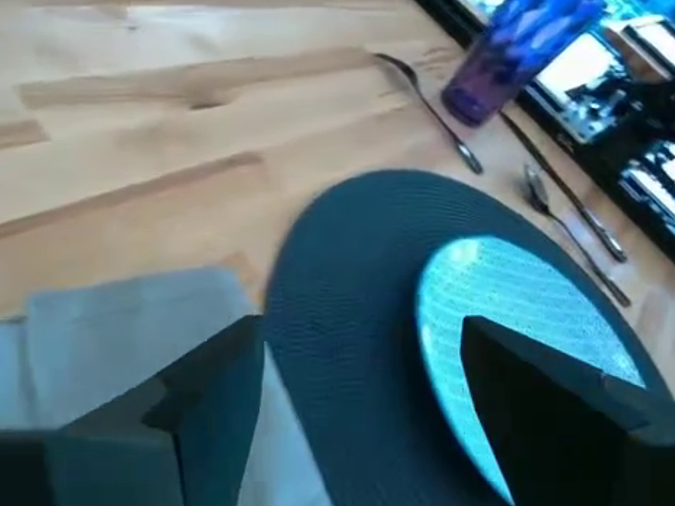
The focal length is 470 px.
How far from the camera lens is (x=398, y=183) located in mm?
395

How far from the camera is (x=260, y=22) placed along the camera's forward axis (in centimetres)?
43.6

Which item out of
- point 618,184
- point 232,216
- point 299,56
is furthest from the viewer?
point 618,184

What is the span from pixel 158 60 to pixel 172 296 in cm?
19.9

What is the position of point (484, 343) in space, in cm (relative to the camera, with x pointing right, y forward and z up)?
(2.9, 9.4, -1.8)

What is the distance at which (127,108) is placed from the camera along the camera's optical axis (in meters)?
0.30

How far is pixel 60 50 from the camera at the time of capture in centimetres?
29.8

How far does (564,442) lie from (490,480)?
20.1cm

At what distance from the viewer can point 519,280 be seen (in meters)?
0.37

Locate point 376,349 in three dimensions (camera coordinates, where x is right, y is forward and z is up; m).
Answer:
(0.023, 0.282, -0.057)

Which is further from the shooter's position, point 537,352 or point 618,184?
point 618,184

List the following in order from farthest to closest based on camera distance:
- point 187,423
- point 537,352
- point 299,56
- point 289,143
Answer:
point 299,56 → point 289,143 → point 537,352 → point 187,423

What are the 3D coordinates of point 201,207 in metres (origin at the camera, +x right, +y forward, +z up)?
(-0.082, 0.283, 0.027)

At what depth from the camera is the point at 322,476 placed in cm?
22.2

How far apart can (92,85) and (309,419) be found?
24.4 cm

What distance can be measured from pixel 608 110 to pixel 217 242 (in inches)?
25.65

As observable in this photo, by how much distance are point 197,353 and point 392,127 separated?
39.7cm

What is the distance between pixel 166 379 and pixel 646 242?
0.67 metres

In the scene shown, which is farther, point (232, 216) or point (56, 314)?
point (232, 216)

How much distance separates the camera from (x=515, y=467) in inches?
3.32

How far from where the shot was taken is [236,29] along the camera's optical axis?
1.347 feet

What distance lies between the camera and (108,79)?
305 mm

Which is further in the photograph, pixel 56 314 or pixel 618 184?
pixel 618 184
